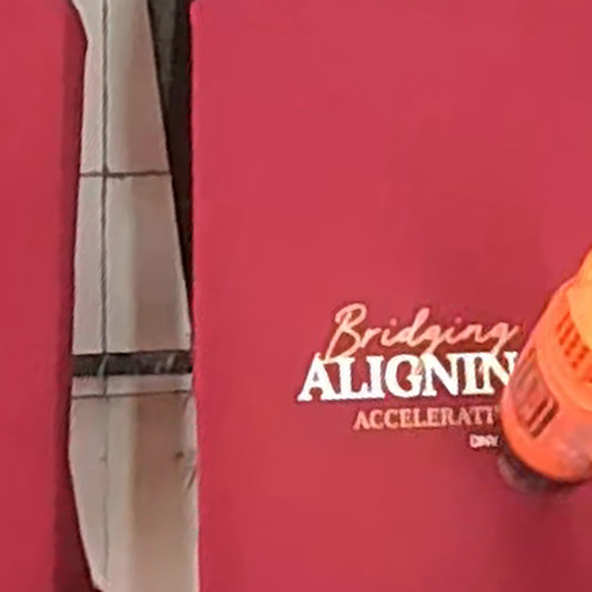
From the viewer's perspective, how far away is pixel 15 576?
58.7 centimetres

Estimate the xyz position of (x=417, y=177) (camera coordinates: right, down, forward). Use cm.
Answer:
(7.3, -7.1, 61.8)

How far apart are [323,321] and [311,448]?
0.071m

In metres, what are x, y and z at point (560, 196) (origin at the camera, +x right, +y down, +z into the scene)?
(0.154, -0.058, 0.598)

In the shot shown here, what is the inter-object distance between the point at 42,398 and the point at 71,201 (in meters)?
0.118

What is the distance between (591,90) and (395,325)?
0.183 metres

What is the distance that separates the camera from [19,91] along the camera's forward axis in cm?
63.0

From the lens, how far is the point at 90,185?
1.478m

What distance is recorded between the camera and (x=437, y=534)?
1.940 feet

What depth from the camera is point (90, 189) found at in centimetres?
147.4

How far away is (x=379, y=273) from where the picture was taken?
60.7cm

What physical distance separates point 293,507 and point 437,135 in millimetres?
232

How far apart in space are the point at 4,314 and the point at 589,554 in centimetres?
34.8

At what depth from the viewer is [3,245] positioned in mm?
611

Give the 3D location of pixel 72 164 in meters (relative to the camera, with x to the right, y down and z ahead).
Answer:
(-0.136, -0.081, 0.643)

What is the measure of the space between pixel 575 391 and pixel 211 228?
27.9cm

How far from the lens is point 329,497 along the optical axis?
594 millimetres

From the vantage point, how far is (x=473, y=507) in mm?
588
